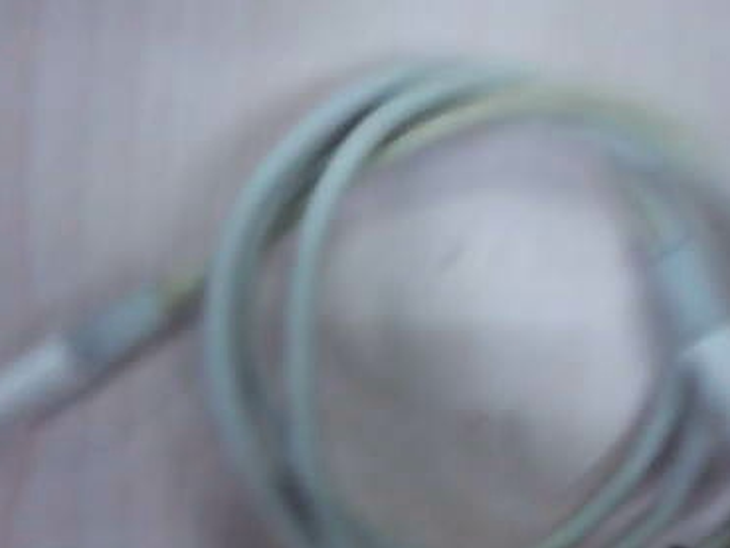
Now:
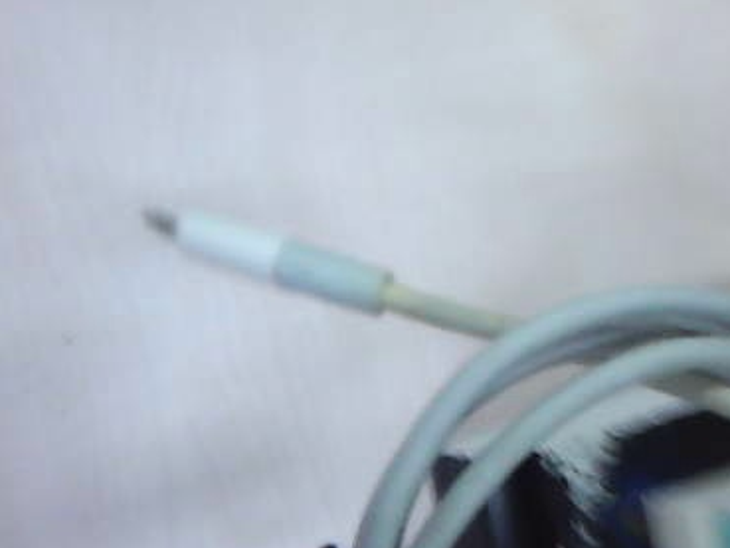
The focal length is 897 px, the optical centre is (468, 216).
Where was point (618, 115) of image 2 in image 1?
out of view
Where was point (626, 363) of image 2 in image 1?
moved
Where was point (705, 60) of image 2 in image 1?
out of view
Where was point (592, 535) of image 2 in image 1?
out of view
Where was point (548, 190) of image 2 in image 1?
out of view
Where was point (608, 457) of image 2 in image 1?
out of view
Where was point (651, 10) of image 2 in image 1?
out of view
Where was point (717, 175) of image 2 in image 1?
out of view
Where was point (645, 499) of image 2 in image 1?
out of view
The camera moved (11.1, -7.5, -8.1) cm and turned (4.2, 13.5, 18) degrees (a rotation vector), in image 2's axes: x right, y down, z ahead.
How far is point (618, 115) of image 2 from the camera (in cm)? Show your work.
Same point in image 1: out of view, so can't triangulate
Depth by eye ≈ 29.0 cm
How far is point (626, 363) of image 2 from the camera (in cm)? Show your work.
Same point in image 1: it moved, so can't triangulate
Depth by eye ≈ 10.4 cm
